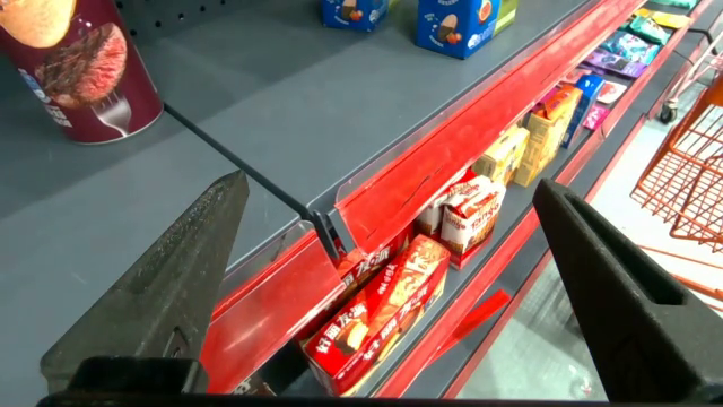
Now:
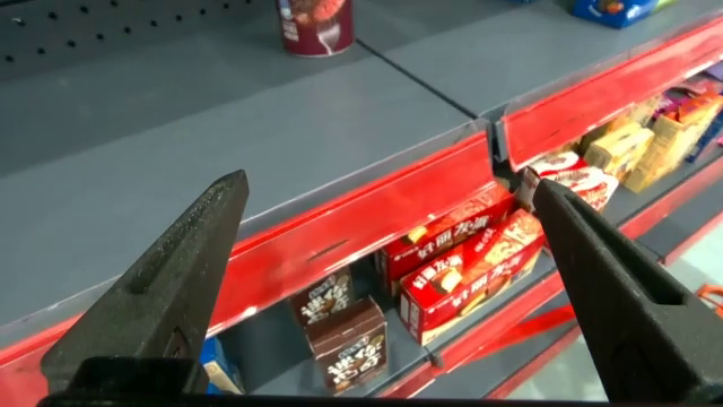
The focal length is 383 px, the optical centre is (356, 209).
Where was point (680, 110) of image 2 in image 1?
[546, 107]
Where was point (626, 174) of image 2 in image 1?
[513, 172]
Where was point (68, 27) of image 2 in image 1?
out of view
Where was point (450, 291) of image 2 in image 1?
[357, 347]
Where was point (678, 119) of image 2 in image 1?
[546, 116]
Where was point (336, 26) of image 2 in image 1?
[121, 102]
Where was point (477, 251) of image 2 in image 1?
[380, 294]
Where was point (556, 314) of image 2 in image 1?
[480, 311]
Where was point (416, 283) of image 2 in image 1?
[319, 347]
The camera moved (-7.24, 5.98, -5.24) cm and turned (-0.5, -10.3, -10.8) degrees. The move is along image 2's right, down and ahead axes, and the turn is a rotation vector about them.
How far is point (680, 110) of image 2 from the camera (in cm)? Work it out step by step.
In image 1: (546, 107)
Lens distortion: small
Without the rotation = (546, 107) rotated by (0.5, 10.3, 10.8) degrees = (661, 140)
Disparity in y = 140 − 110 = 30 px
Pixels from centre = 140 − 209 = -69 px
Depth = (focal length × move down − pixels from centre × move ahead) ÷ disparity = (383 × 5.98 − (-69) × (-5.24)) ÷ 30 = (2290.34 − 361.56) ÷ 30 = 1928.78 ÷ 30 = 64.3 cm
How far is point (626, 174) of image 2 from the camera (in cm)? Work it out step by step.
In image 1: (513, 172)
Lens distortion: small
Without the rotation = (513, 172) rotated by (0.5, 10.3, 10.8) degrees = (606, 205)
Disparity in y = 205 − 174 = 31 px
Pixels from centre = 205 − 209 = -4 px
Depth = (focal length × move down − pixels from centre × move ahead) ÷ disparity = (383 × 5.98 − (-4) × (-5.24)) ÷ 31 = (2290.34 − 20.96) ÷ 31 = 2269.38 ÷ 31 = 73.2 cm
